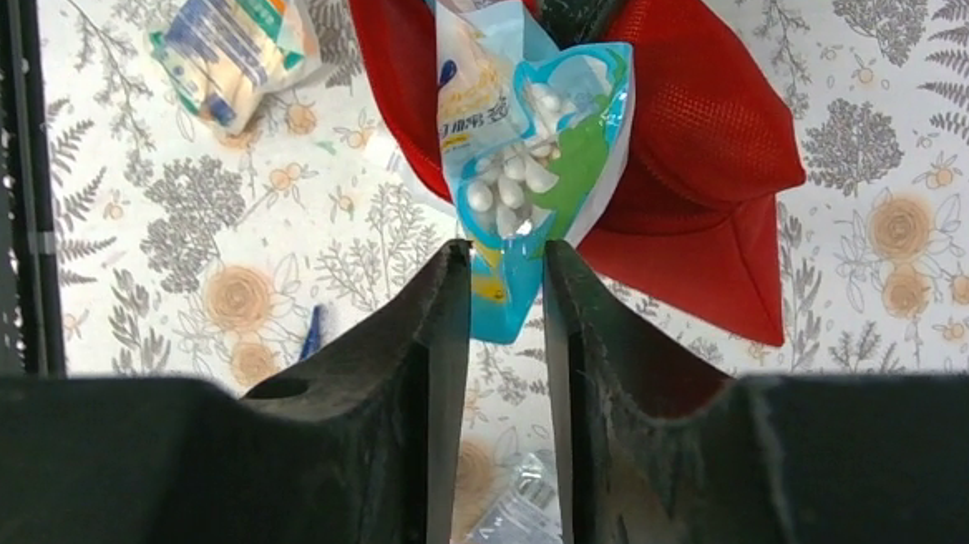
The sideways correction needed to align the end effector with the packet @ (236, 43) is 15.5 cm to the left.
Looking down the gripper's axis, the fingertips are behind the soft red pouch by 3.5 cm.
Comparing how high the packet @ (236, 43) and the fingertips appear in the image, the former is higher.
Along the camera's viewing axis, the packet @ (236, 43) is 40.6 cm out.
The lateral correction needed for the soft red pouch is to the right.
